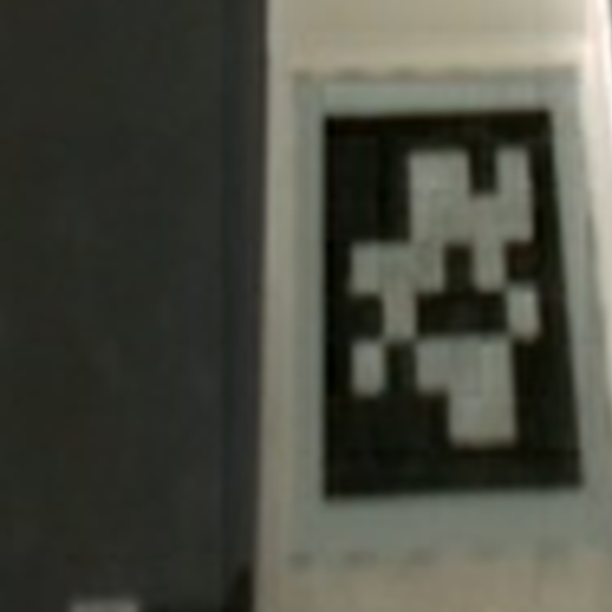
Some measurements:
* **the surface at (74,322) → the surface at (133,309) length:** 1.7 centimeters
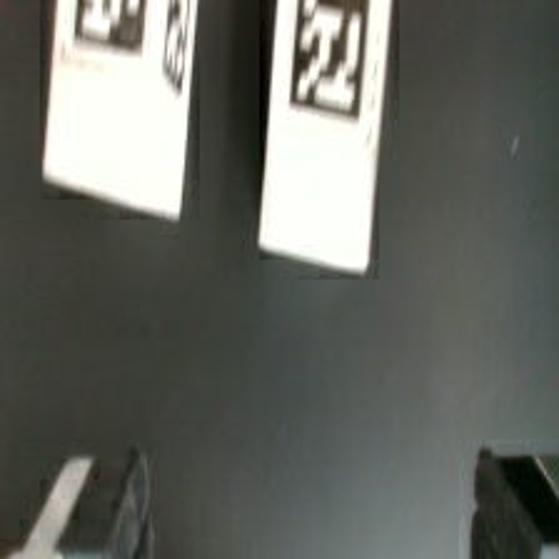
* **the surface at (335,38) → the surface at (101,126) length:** 6.6 centimeters
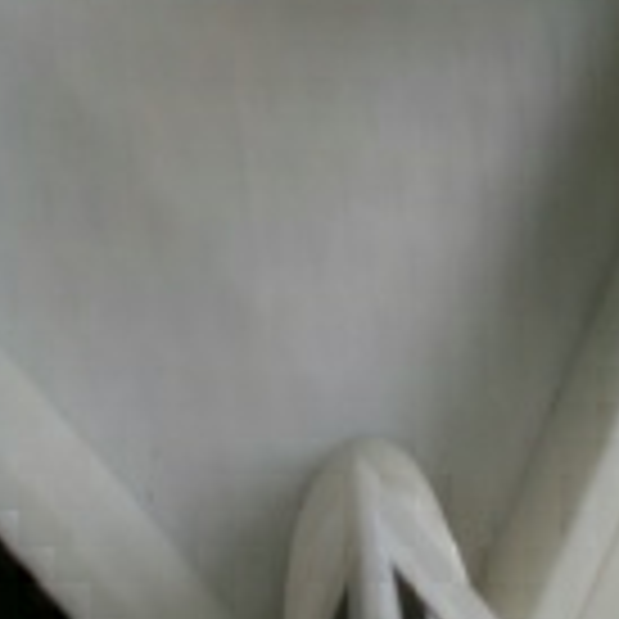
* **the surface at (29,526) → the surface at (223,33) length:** 6.0 centimeters
